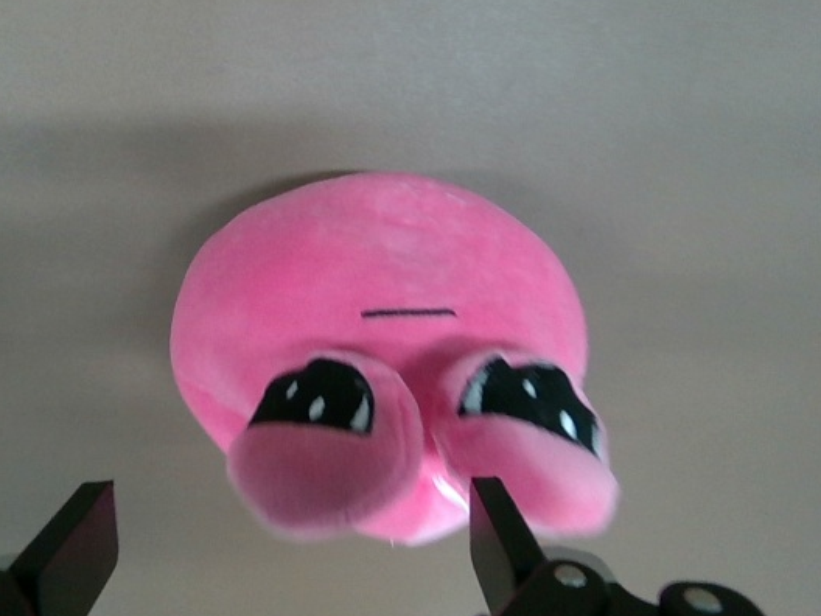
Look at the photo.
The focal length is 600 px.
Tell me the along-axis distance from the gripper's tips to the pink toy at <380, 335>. 5.9 cm
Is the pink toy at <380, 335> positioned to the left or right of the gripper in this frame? Right
